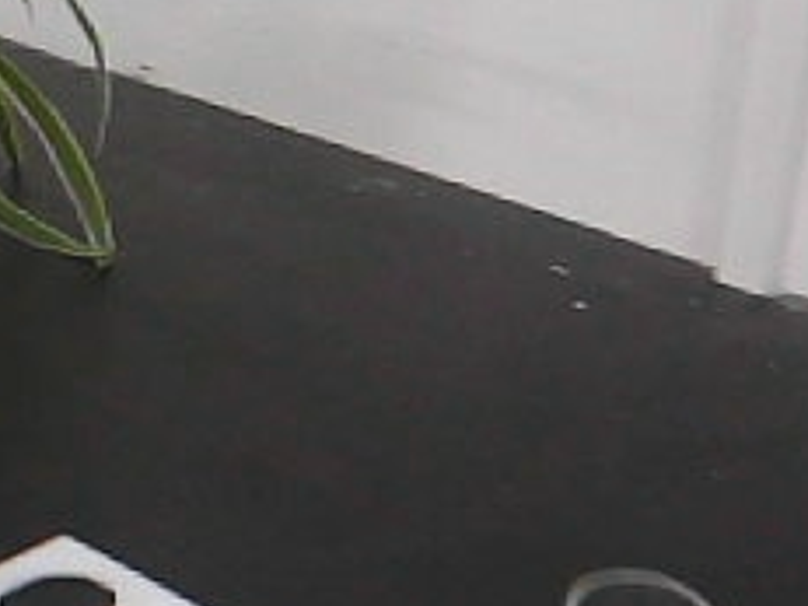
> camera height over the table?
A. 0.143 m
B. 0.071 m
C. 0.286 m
C. 0.286 m
